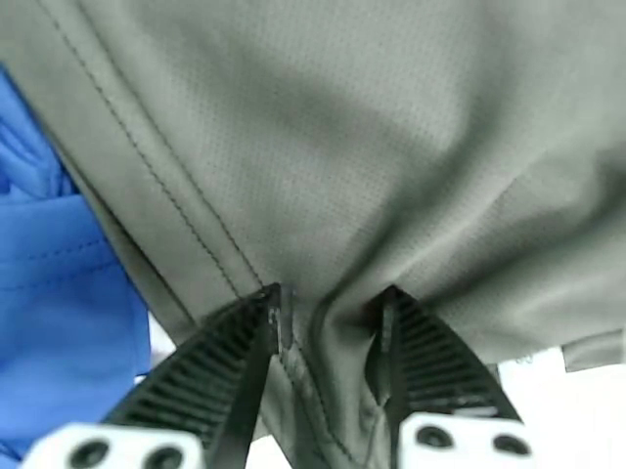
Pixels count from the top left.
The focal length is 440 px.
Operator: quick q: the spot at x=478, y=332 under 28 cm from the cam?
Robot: Yes.
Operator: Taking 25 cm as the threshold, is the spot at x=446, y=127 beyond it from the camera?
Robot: No.
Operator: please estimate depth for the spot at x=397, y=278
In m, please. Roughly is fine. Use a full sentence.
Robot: The spot at x=397, y=278 lies at roughly 0.12 m from the camera.
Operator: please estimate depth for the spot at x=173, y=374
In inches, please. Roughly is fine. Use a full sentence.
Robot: The range from the camera to the spot at x=173, y=374 is 4 in.
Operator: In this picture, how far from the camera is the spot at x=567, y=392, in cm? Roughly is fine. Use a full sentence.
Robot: The spot at x=567, y=392 lies at roughly 14 cm from the camera.
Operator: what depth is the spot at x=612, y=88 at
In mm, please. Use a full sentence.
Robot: The spot at x=612, y=88 is at a depth of 106 mm.
